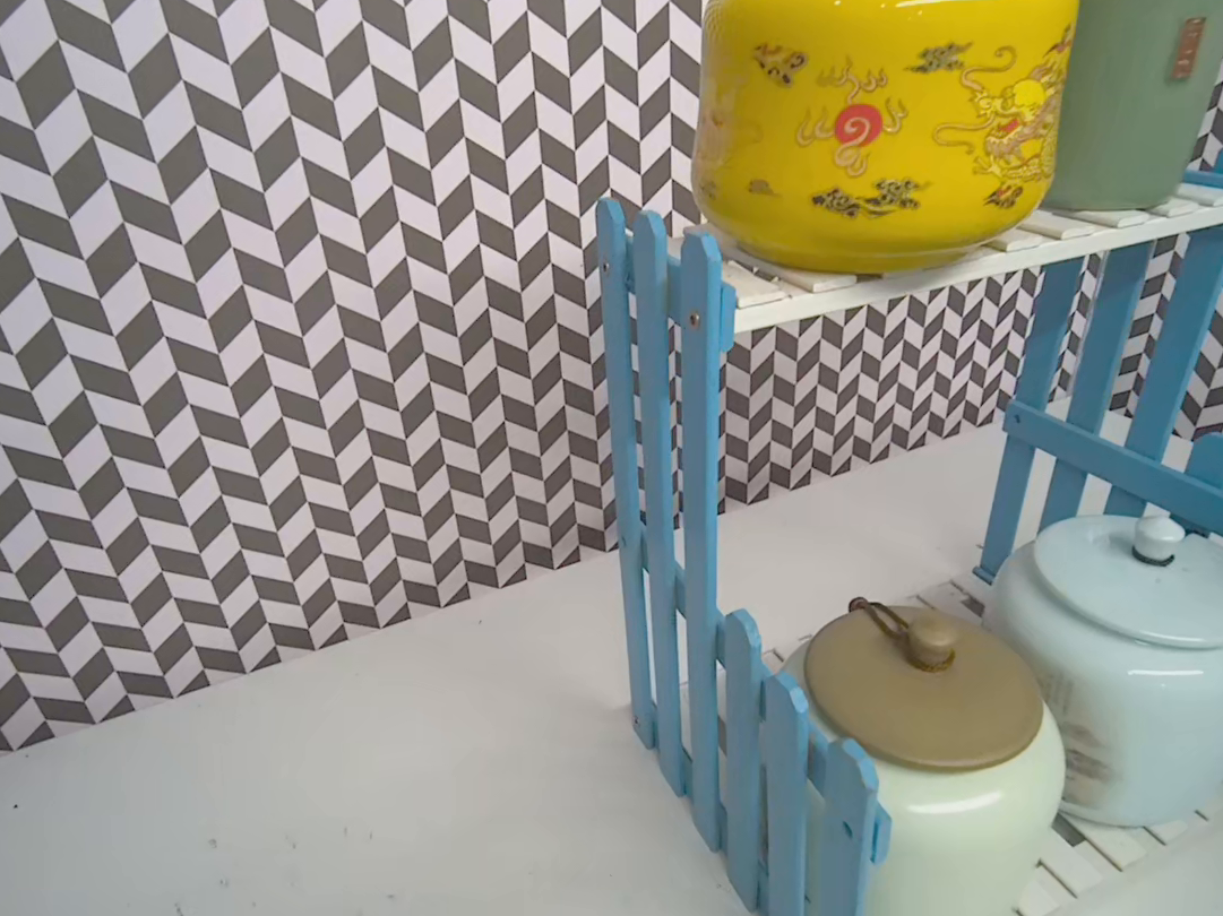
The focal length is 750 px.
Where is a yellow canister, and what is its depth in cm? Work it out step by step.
Pixel: (889, 35)
Edge pixels: (705, 22), (1068, 50)
Size in pixels = sqrt((1068 - 705)^2 + (50 - 22)^2) = 364 px
True size: about 11.4 cm
Depth = focal length * true size / size in pixels = 750 * 11.4 / 364 = 23.5 cm
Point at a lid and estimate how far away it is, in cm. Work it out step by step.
Pixel: (920, 685)
Edge pixels: (898, 762), (947, 615)
Size in pixels = sqrt((947 - 898)^2 + (762 - 615)^2) = 155 px
True size: about 6.6 cm
Depth = focal length * true size / size in pixels = 750 * 6.6 / 155 = 31.9 cm
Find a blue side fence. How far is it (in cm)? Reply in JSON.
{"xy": [663, 299], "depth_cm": 28.9}
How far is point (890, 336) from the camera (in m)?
0.719
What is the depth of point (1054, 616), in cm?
36.1
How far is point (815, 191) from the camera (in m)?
0.250
